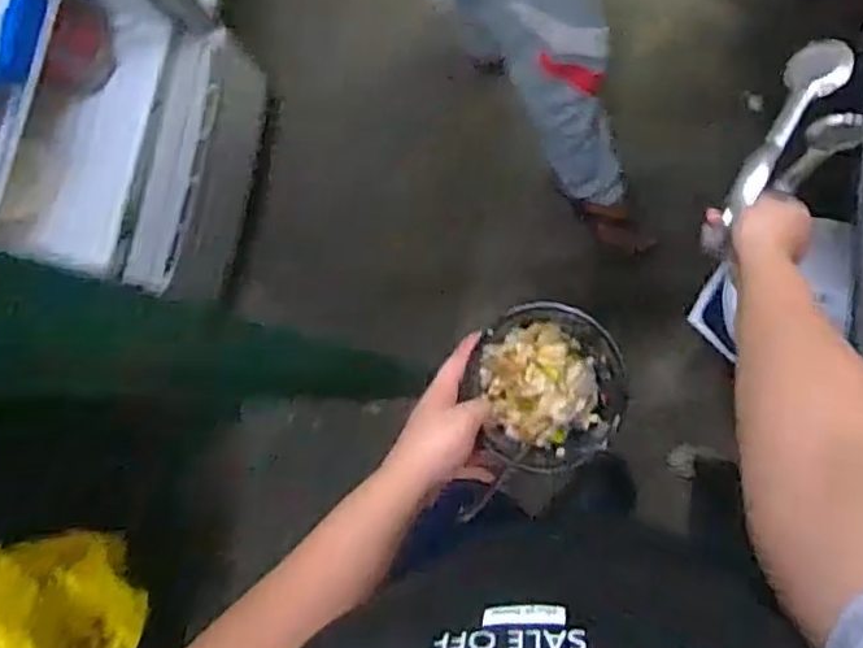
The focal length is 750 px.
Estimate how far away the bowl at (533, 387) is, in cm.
64.4
